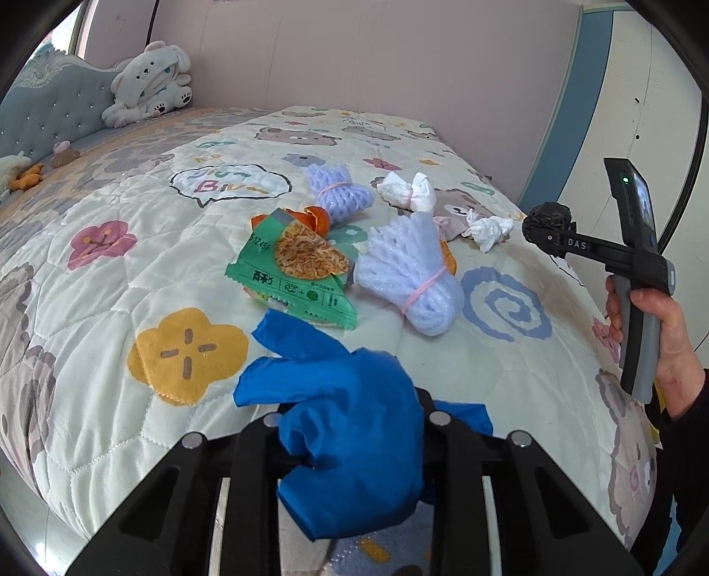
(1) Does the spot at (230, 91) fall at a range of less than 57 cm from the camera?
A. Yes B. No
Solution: B
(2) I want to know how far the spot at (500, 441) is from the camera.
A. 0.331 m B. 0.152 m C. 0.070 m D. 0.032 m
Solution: C
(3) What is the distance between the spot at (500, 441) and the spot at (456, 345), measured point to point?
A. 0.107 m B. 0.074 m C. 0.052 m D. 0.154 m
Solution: A
